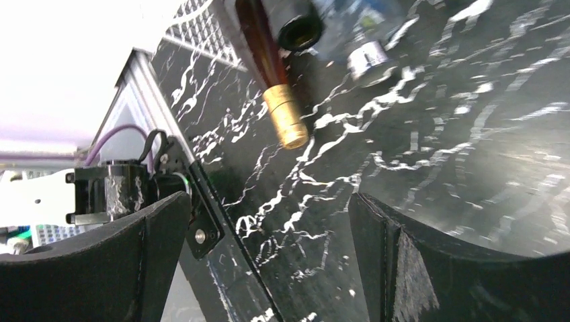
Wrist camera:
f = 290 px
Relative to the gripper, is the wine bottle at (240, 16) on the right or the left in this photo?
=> left
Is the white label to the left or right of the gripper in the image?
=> right
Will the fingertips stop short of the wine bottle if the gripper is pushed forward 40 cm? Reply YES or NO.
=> NO
